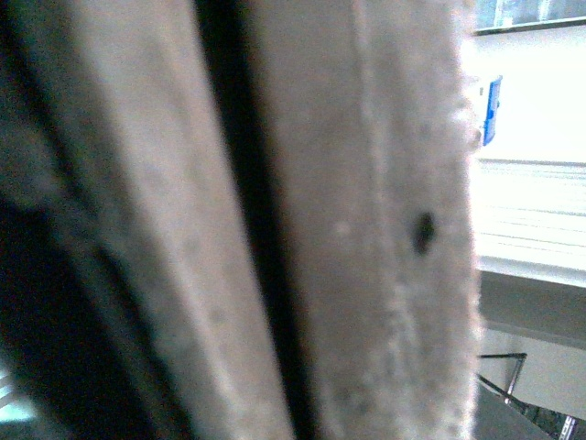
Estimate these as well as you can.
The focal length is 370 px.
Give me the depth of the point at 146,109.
About 0.053 m.
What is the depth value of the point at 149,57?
Maybe 0.051 m.
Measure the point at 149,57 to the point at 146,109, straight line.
Best guess: 0.007 m.
